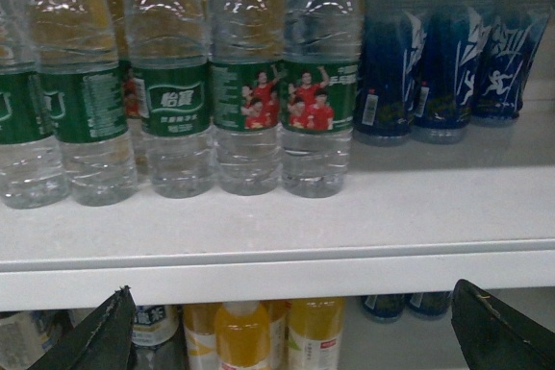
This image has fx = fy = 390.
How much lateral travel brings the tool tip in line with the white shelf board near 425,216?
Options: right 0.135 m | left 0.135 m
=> right 0.135 m
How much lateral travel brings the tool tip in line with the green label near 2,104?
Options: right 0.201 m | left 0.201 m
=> left 0.201 m
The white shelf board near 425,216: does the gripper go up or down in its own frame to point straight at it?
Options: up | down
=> down
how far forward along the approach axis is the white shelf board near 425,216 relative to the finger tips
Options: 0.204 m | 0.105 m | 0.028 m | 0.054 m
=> 0.204 m
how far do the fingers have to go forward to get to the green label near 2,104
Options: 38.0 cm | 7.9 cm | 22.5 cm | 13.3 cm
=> 22.5 cm
